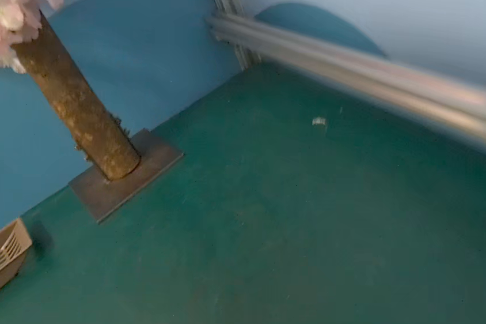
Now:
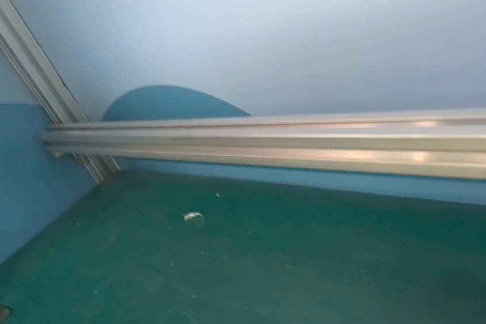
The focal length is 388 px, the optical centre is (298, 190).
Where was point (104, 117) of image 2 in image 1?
[258, 15]
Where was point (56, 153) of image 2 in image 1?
[217, 37]
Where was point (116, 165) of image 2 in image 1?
[259, 57]
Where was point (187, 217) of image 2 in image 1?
[314, 122]
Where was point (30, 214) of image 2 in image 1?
[193, 82]
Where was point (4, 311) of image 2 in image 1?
[179, 153]
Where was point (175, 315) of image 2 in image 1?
[299, 194]
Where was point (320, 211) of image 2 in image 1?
[423, 149]
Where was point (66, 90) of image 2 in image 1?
out of view
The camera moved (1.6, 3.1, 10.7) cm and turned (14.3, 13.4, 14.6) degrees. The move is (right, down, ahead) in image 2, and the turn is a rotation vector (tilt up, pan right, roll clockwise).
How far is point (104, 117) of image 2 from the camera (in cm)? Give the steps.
In image 1: (258, 15)
Lens distortion: small, but non-square pixels can throw off triangulation
Depth ≈ 57.8 cm
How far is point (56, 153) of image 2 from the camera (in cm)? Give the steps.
In image 1: (217, 37)
Lens distortion: small, but non-square pixels can throw off triangulation
Depth ≈ 59.9 cm
